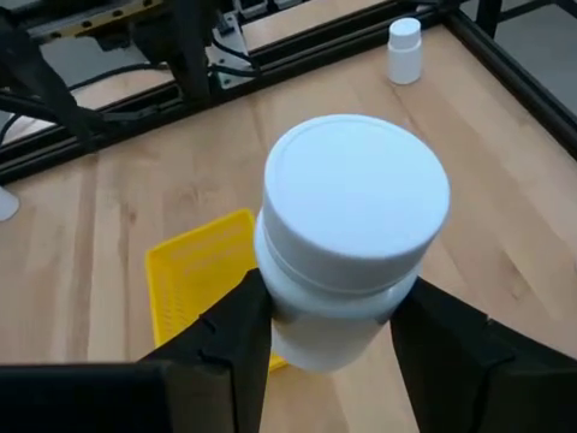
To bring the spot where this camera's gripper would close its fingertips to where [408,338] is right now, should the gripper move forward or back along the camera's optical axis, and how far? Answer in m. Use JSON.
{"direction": "back", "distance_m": 0.022}

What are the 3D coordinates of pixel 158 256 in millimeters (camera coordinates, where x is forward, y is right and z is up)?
(380, -127, -39)

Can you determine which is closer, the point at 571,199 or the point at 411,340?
the point at 411,340

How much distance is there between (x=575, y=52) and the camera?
1589 millimetres

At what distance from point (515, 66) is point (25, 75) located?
1.593 feet

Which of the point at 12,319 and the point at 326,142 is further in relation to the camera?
the point at 12,319

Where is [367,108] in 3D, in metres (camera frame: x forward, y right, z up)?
(0.497, 0.100, 0.137)

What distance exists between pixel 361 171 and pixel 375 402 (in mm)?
294

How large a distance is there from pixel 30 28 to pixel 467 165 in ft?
1.30

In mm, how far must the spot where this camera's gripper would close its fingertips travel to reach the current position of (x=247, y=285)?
26

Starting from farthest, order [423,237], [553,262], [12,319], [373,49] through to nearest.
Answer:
[373,49] > [12,319] > [553,262] > [423,237]

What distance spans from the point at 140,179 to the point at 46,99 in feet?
1.00

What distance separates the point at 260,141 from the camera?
50.9 cm

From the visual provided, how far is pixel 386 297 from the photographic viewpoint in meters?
0.08

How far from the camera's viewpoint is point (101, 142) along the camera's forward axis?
57.0 cm

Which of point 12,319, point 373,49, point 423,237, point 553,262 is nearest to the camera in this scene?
point 423,237

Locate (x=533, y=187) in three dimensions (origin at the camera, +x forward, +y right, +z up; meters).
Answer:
(0.384, 0.243, 0.029)

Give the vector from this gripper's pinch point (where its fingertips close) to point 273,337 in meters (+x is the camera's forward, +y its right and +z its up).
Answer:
(0.005, -0.015, -0.016)

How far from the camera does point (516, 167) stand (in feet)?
1.31

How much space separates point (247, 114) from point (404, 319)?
49.2 cm

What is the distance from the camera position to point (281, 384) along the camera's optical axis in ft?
1.11

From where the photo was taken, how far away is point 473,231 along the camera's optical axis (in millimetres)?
374

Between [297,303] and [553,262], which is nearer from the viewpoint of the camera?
[297,303]

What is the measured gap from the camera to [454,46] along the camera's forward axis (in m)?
0.52

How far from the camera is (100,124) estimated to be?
55.0cm

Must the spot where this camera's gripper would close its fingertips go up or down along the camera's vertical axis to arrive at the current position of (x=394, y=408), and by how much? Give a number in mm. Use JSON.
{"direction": "down", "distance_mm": 134}

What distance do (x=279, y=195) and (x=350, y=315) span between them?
0.097 ft
